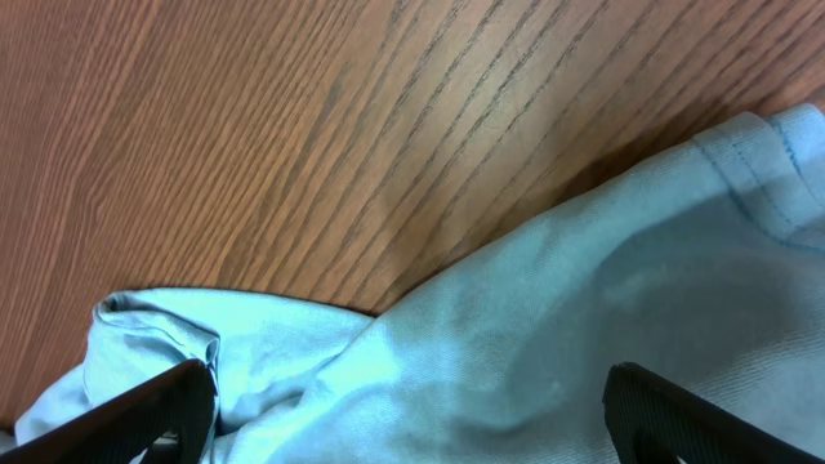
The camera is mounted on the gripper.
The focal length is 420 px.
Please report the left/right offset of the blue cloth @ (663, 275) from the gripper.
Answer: right by 8.5 cm
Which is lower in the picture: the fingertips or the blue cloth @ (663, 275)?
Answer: the fingertips
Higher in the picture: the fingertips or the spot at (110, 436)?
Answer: the fingertips
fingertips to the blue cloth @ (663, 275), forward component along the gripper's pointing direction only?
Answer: 4.9 cm
